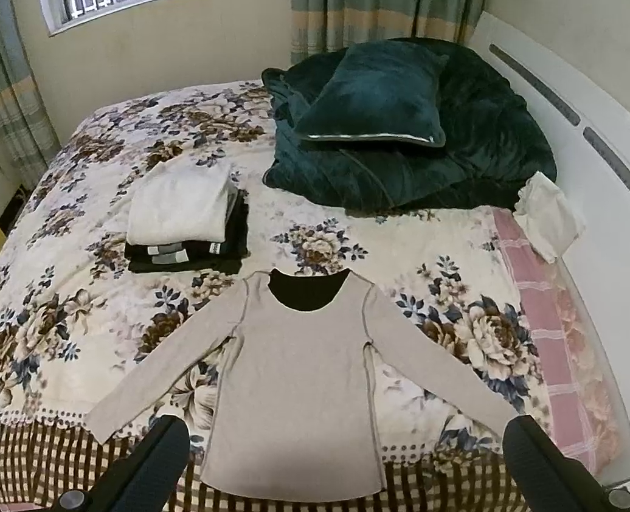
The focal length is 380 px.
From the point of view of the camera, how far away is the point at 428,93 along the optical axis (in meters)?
0.98

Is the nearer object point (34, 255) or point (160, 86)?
point (34, 255)

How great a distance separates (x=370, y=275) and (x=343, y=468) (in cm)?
43.6

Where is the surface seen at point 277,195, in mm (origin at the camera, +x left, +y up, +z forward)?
(105, 170, 1038)

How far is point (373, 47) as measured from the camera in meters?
1.17

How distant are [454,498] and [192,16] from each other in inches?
79.69

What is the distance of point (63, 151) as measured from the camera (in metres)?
1.34

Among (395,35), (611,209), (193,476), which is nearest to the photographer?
(193,476)

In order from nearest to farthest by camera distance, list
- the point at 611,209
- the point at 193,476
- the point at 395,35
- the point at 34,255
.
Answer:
1. the point at 193,476
2. the point at 611,209
3. the point at 34,255
4. the point at 395,35

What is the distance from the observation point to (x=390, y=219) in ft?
3.19

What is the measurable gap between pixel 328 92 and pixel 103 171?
0.81 meters

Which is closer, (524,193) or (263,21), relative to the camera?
(524,193)

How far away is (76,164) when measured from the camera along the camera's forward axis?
1224 millimetres

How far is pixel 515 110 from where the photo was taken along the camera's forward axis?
94.7cm

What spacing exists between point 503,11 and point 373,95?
2.908 ft

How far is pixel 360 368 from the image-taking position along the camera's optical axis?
69.1cm

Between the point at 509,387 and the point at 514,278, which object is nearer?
the point at 509,387

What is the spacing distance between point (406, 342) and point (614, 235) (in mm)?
604

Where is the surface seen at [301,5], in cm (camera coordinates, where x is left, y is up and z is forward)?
(7.9, 111.7, 139.0)

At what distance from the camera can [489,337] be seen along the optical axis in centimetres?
73.6

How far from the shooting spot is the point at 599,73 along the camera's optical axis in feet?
2.36

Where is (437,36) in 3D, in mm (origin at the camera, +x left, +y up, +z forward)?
(-535, 1046, 1462)

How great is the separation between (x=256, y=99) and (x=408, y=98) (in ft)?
2.40
